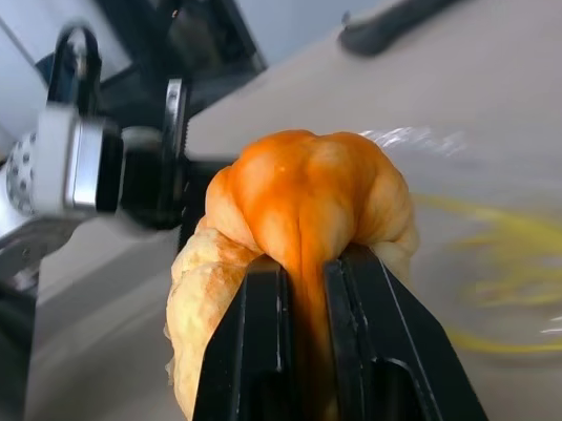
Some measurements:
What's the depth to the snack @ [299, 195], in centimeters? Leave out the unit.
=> 8.4
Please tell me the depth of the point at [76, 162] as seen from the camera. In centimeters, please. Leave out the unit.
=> 20.4
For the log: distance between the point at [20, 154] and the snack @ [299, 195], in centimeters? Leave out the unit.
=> 22.9
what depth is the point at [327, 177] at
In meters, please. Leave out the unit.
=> 0.088
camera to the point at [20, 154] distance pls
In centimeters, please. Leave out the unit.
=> 24.4
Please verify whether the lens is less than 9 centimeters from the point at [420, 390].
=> Yes.
